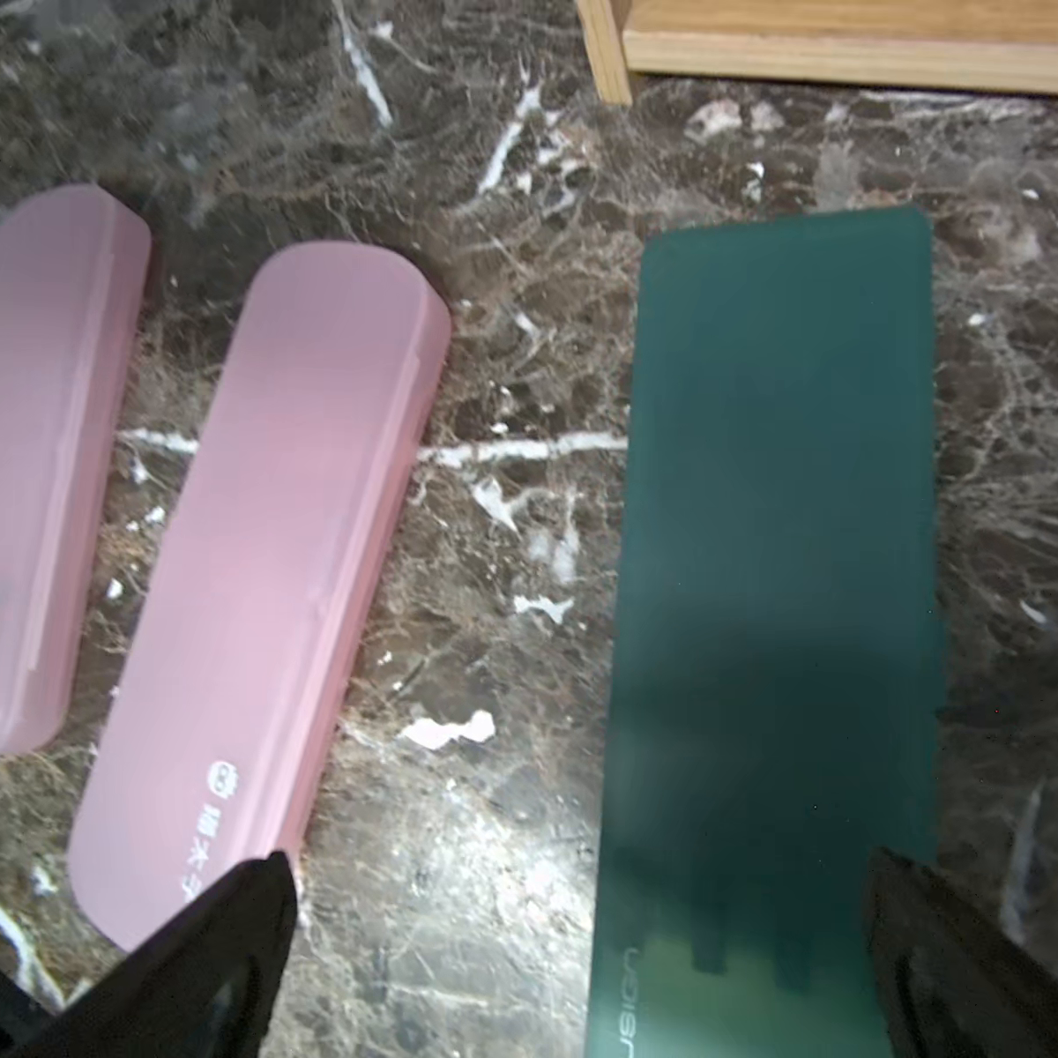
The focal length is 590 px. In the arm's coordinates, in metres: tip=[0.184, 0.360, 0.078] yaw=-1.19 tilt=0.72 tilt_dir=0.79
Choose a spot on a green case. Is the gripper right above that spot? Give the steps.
Green case: pixel (780, 629)
Going straight down, the gripper lands at: (631, 819)
Offset right in the picture ≈ 0.033 m
Offset up in the picture ≈ 0.040 m
Picture right, in the arm's axes = (cos(yaw), sin(yaw)) = (cos(-1.19), sin(-1.19)) = (0.372, -0.928)
Picture up, in the arm's axes = (-sin(yaw), cos(yaw)) = (0.928, 0.372)
Move = offset right · picture right + offset up · picture up = 0.033 · (0.372, -0.928) + 0.040 · (0.928, 0.372) = (0.049, -0.016) m
New position = tip + move = (0.184, 0.360) + (0.049, -0.016) = (0.233, 0.344) m
Distance to move = √(0.049² + (-0.016)²) = 0.052 m
Lined up (within 0.02 m)? 0.052 ≥ 0.02, so no
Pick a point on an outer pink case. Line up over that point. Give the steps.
Outer pink case: pixel (216, 736)
Going straight down, the gripper lands at: (631, 819)
Offset right in the picture ≈ -0.132 m
Offset up in the picture ≈ 0.010 m
Picture right, in the arm's axes = (cos(yaw), sin(yaw)) = (cos(-1.19), sin(-1.19)) = (0.372, -0.928)
Picture up, in the arm's axes = (-sin(yaw), cos(yaw)) = (0.928, 0.372)
Move = offset right · picture right + offset up · picture up = -0.132 · (0.372, -0.928) + 0.010 · (0.928, 0.372) = (-0.040, 0.126) m
New position = tip + move = (0.184, 0.360) + (-0.040, 0.126) = (0.144, 0.486) m
Distance to move = √((-0.040)² + 0.126²) = 0.132 m
Lined up before the move (within 0.02 m)? 0.132 ≥ 0.02, so no
